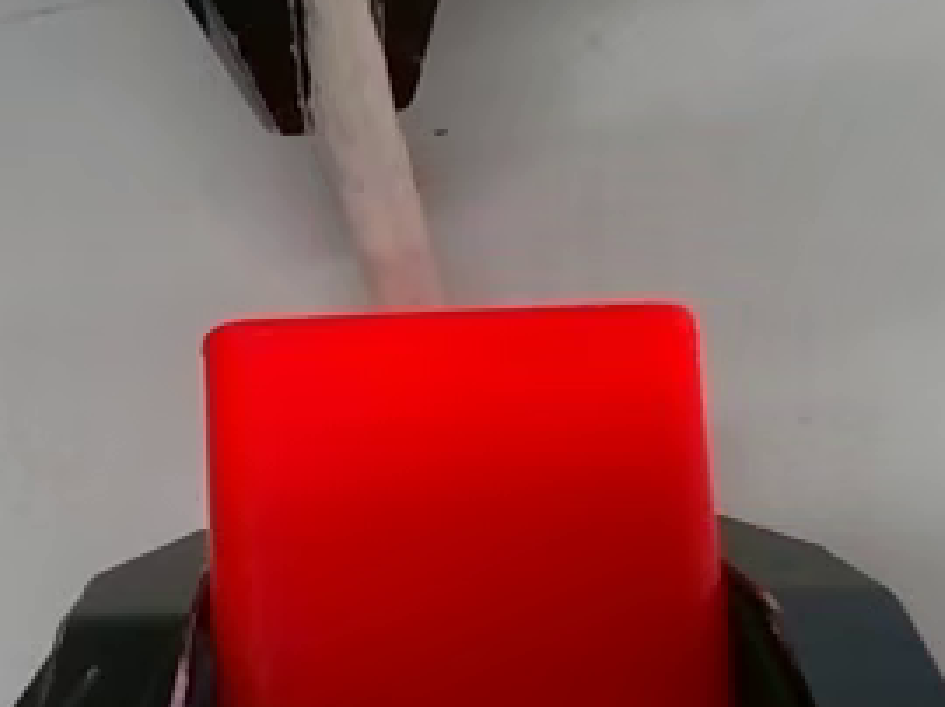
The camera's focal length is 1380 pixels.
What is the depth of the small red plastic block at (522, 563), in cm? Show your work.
Actual size ≈ 2.9 cm
Opposite edges: (210, 580), (714, 554)
Size in pixels = √((714 - 210)² + (580 - 554)²) = 505 px
Depth = focal length · actual size / size in pixels = 1380 · 2.9 / 505 = 7.9 cm
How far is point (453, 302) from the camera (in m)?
0.11
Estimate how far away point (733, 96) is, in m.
0.11
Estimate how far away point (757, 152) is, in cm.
11.2
